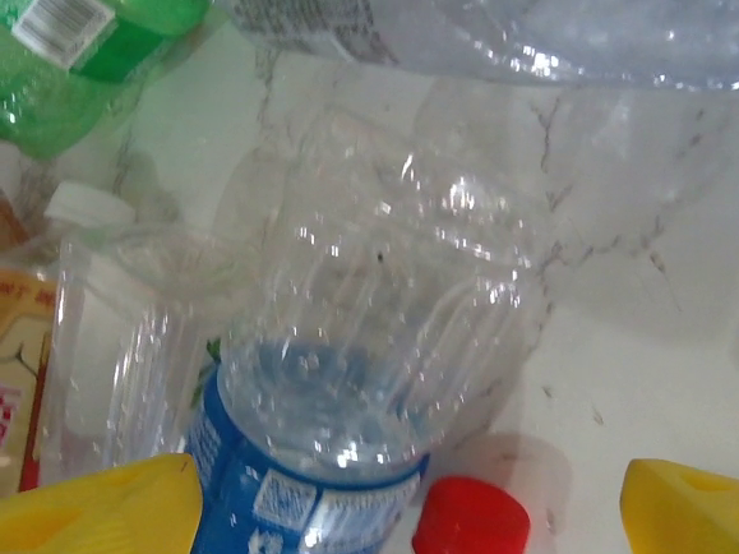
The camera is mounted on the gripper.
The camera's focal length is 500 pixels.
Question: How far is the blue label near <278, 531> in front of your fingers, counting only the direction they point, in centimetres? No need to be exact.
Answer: 1 cm

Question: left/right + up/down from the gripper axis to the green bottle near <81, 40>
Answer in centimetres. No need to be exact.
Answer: Left 11 cm / up 8 cm

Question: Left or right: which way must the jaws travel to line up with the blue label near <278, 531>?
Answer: Left

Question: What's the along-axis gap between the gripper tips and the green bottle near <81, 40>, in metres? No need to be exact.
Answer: 0.11 m

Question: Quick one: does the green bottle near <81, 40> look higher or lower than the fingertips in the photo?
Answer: Higher

